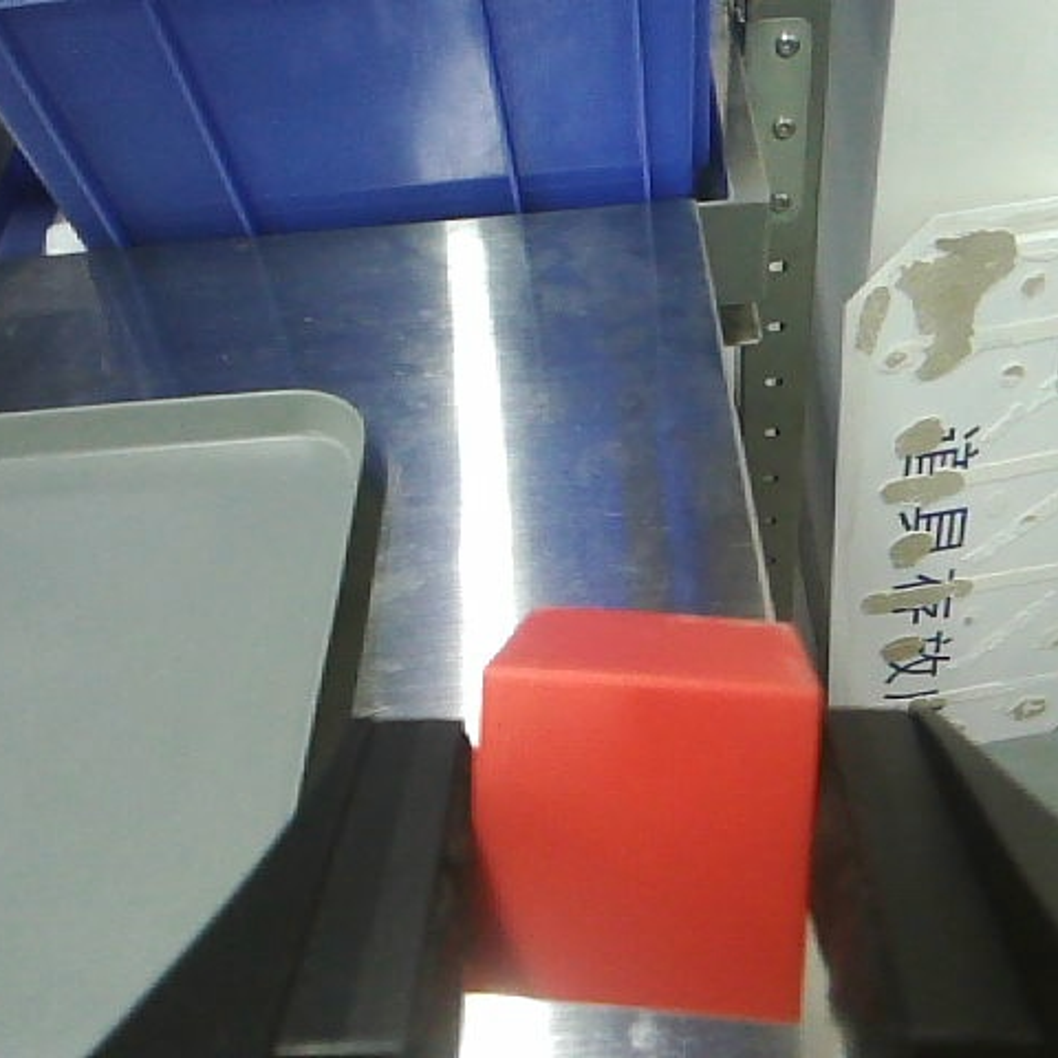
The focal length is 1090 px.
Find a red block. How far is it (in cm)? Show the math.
Location: (644, 796)
Edge pixels: (627, 1006), (657, 614)
Apparent size = sqrt((657 - 627)**2 + (1006 - 614)**2) = 393 px
True size ~ 3.9 cm
Distance from the camera = focal length * true size / apparent size = 1090 * 3.9 / 393 = 10.8 cm
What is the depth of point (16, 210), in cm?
63.4
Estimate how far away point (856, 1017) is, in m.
0.088
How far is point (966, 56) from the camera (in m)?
0.689
